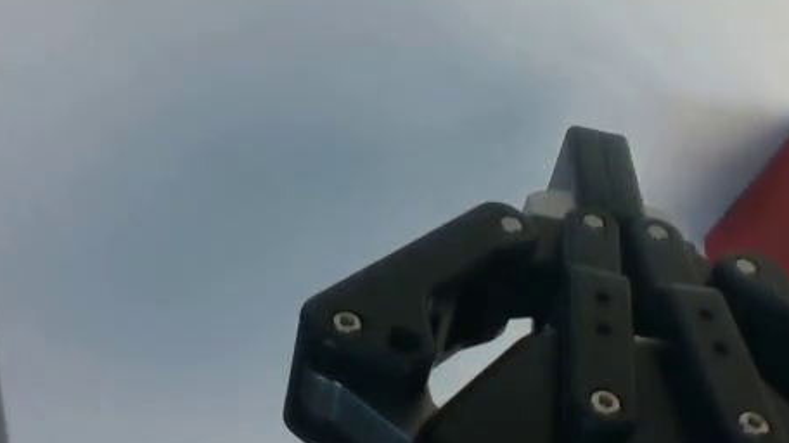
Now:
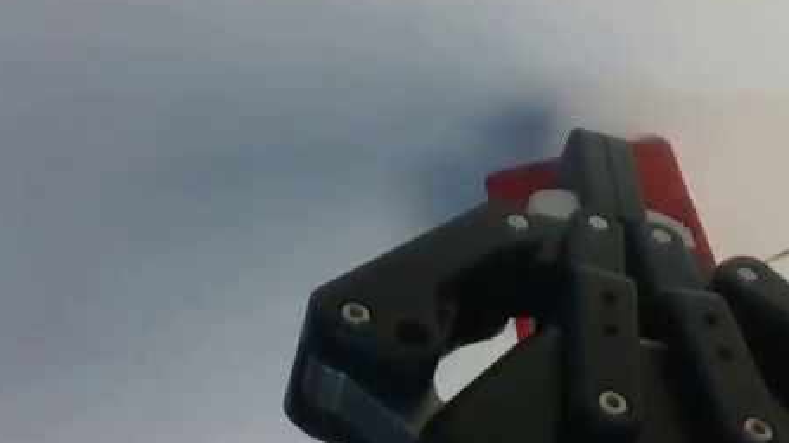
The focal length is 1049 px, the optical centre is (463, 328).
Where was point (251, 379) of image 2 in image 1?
hidden
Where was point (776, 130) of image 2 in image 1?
out of view
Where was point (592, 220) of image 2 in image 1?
moved
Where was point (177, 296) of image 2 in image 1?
hidden
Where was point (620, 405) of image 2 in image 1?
moved
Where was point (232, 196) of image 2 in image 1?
hidden
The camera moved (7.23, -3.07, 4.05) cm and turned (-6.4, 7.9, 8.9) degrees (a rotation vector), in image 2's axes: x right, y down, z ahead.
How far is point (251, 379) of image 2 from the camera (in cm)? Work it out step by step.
Same point in image 1: hidden, so can't triangulate
Depth ≈ 34.2 cm
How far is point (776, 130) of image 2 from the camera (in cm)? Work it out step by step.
Same point in image 1: out of view, so can't triangulate
Depth ≈ 28.1 cm
